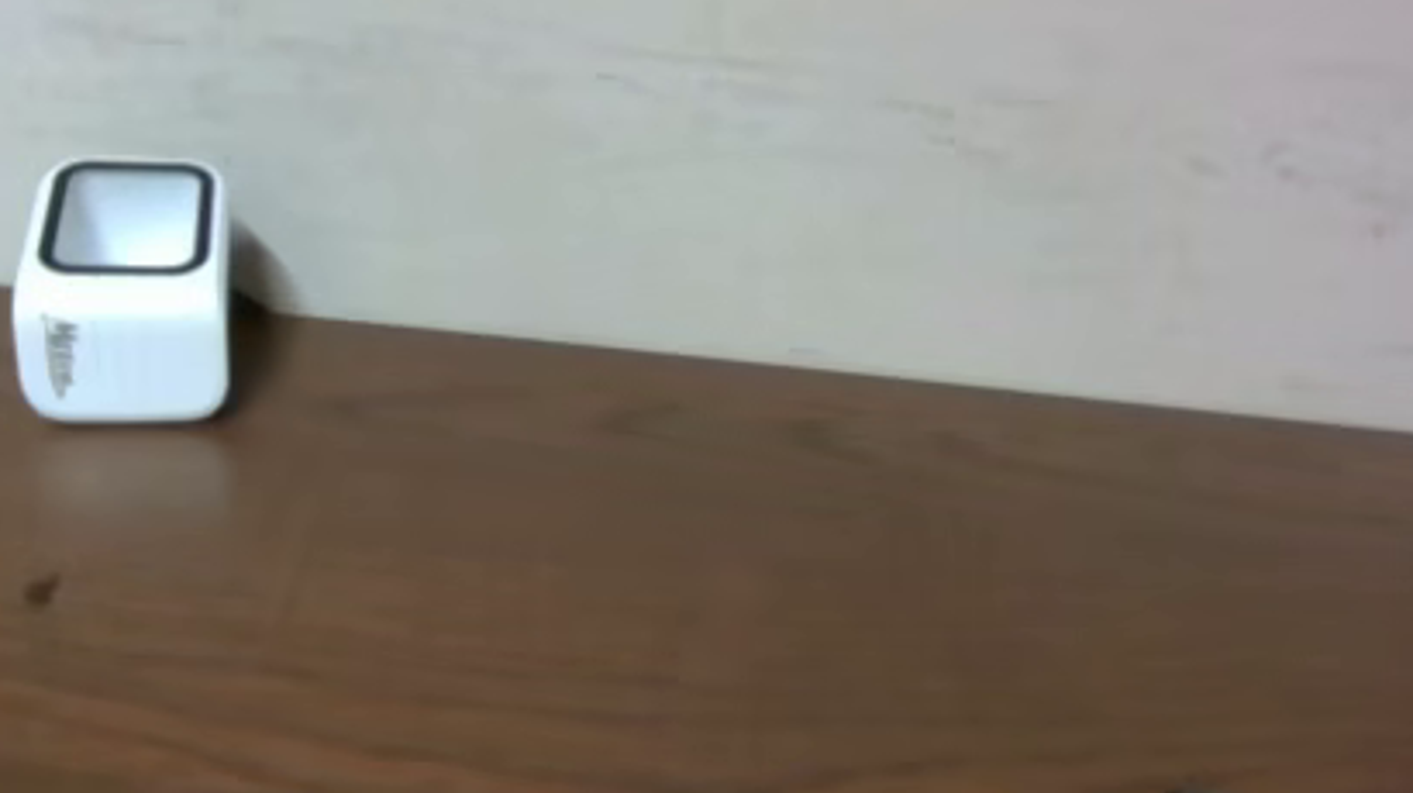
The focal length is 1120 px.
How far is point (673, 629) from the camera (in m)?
0.41
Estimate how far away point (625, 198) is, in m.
0.56
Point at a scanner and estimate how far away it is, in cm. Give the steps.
Position in the image: (122, 291)
Edges: (15, 291), (232, 291)
Size in the image = 232 - 15 = 217 px
Actual size ≈ 8.6 cm
Depth = focal length × actual size / size in the image = 1120 × 8.6 / 217 = 44.4 cm
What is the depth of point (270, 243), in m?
0.59
